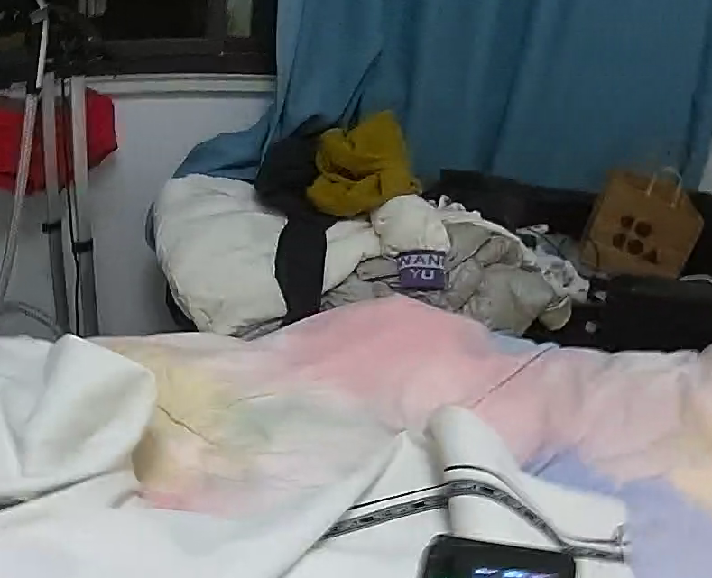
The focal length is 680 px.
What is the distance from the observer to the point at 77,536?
20.60 inches

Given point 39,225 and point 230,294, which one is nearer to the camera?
point 230,294

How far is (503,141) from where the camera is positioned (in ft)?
6.535

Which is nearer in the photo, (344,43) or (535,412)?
(535,412)

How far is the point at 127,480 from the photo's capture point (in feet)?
1.993

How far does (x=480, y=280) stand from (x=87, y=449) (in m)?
1.079

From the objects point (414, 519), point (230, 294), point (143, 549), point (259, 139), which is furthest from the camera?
point (259, 139)

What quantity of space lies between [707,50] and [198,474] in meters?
2.147

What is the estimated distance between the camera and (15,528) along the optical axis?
0.514 m

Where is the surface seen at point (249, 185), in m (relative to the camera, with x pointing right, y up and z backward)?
(-0.258, 0.263, -1.661)

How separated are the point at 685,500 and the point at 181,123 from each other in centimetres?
158.4

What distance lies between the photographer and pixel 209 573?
0.519 metres

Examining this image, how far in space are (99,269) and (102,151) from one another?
0.368 meters

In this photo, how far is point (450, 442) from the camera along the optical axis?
0.669 m

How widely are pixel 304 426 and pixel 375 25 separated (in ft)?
4.258

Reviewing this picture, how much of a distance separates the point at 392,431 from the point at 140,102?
4.565ft

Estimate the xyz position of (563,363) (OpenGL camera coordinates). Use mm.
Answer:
(312, -103, -986)

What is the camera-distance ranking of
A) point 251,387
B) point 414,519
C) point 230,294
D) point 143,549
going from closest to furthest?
1. point 143,549
2. point 414,519
3. point 251,387
4. point 230,294

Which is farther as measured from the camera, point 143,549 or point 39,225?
point 39,225

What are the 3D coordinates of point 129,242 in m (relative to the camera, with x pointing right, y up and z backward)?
(-0.655, 0.156, -1.919)

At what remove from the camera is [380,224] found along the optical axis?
149.8 cm

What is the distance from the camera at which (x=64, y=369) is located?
2.115 feet

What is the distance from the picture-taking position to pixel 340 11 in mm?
1714
